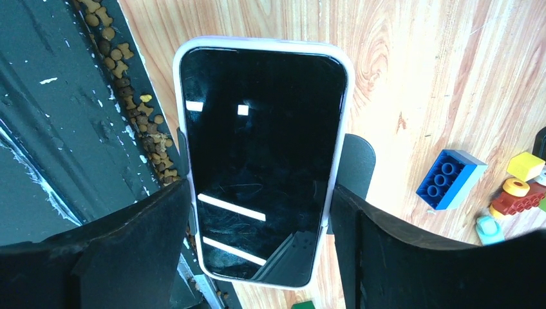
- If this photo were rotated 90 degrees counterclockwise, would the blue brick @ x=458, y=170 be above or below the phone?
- Above
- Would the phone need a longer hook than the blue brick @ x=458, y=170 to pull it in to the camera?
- No
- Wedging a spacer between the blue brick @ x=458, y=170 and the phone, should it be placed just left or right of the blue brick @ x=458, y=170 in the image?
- Left
